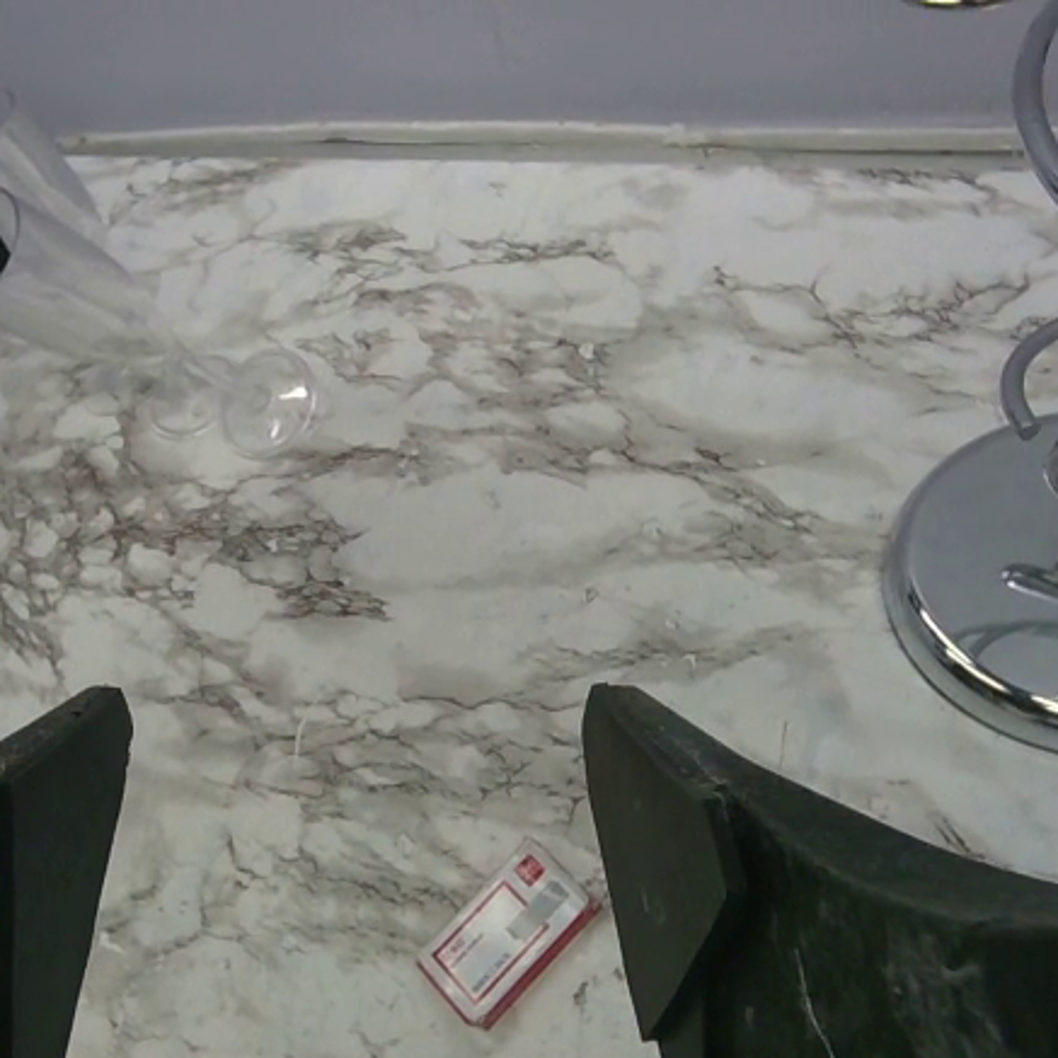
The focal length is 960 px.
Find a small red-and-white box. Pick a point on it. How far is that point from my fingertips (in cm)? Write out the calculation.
Where the fingertips would meet: at (355, 702), depth ~ 14.9 cm
Small red-and-white box: at (531, 906), depth ~ 38.3 cm
Ahead = object depth - fingertip depth = 38.3 - 14.9 = 23.4 cm
Right of the fingertips ~ 6.0 cm
Down from the fingertips ~ 11.1 cm
Total distance = sqrt(ahead**2 + right**2 + down**2) = sqrt(23.4**2 + 6.0**2 + 11.1**2) = 26.6 cm
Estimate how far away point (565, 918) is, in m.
0.376
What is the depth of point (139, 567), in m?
0.569
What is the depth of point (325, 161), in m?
0.695
